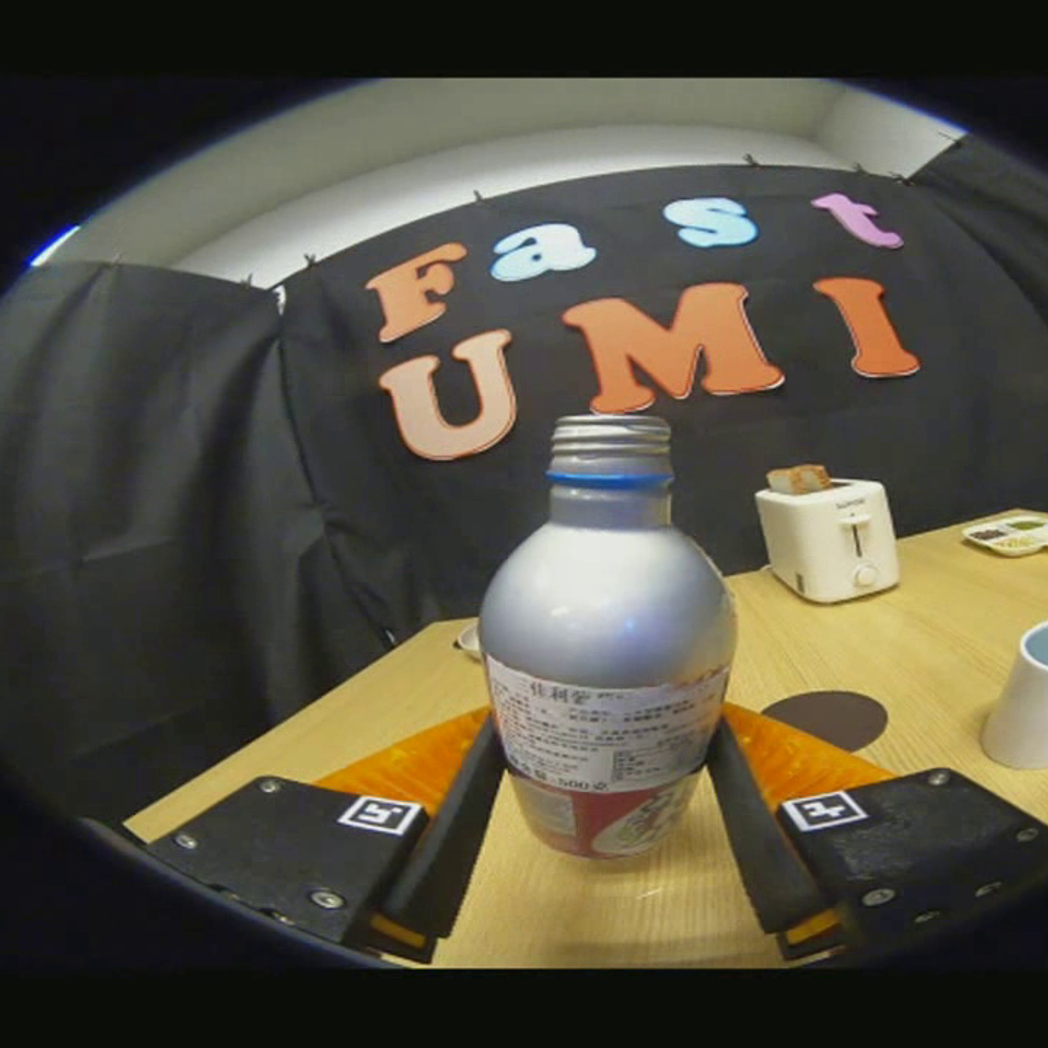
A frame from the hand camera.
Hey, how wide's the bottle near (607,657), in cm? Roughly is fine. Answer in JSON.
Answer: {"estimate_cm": 6}
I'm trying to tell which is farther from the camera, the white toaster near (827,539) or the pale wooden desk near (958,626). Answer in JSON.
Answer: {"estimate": "white toaster"}
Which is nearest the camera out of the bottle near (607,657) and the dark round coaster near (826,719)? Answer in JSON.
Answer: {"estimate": "bottle"}
